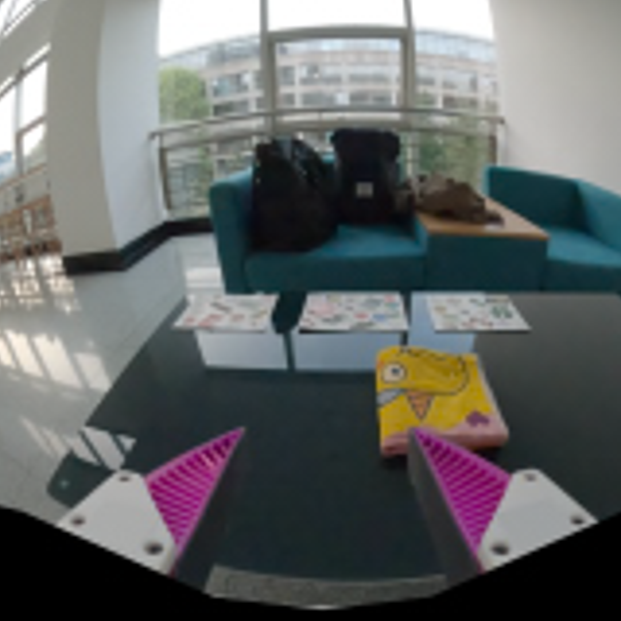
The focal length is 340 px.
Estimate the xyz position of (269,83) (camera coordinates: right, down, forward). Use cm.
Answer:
(-38.4, -202.1, 252.7)

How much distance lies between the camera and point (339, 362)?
55.6 cm

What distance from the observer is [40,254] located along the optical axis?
333.9cm

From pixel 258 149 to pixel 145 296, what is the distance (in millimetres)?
1538

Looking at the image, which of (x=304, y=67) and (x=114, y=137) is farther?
(x=304, y=67)

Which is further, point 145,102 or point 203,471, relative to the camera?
point 145,102

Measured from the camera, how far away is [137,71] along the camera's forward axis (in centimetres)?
218.1

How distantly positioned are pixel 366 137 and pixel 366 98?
162.9 centimetres

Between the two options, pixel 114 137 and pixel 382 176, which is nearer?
pixel 382 176

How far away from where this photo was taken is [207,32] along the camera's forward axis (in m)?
2.297

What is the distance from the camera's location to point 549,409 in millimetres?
400

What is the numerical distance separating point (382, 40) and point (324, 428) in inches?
123.14

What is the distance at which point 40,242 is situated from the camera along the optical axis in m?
3.239

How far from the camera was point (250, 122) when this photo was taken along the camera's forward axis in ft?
8.934

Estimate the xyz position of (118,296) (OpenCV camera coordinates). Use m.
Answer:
(-1.358, -0.088, 2.123)

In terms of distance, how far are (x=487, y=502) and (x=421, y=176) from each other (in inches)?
52.97

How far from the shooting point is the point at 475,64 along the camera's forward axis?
2.104m

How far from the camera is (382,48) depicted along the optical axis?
2.246m

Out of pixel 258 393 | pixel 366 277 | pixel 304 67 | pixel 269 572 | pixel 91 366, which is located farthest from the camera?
pixel 304 67

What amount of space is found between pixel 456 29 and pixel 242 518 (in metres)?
3.436

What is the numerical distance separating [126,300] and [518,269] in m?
2.227

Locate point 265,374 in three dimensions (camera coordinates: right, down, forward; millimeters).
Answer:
(-73, 103, 541)

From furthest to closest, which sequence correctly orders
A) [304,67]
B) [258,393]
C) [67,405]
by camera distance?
[304,67]
[67,405]
[258,393]
